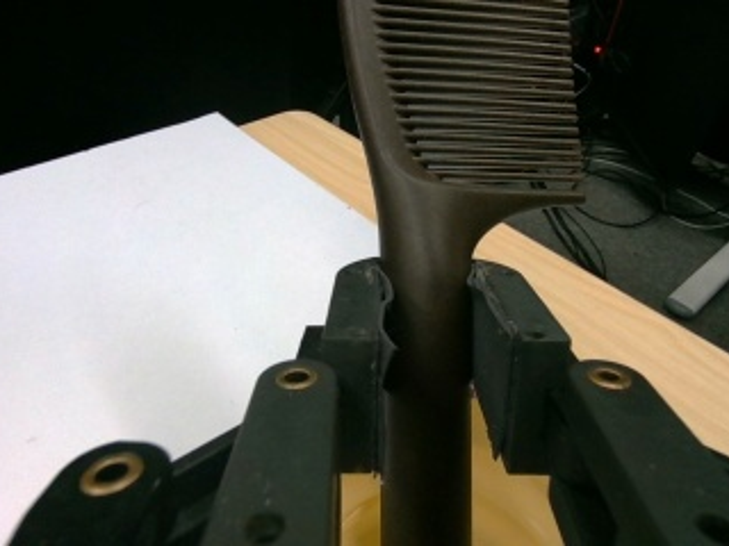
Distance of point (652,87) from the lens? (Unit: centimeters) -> Approx. 145.0cm
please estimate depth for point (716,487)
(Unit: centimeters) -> Approx. 4.9cm
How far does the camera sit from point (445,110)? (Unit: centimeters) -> Approx. 10.3cm
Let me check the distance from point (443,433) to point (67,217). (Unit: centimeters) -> Approx. 34.9cm
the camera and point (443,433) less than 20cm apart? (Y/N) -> Y
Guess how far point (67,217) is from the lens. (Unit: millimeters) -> Approx. 354mm
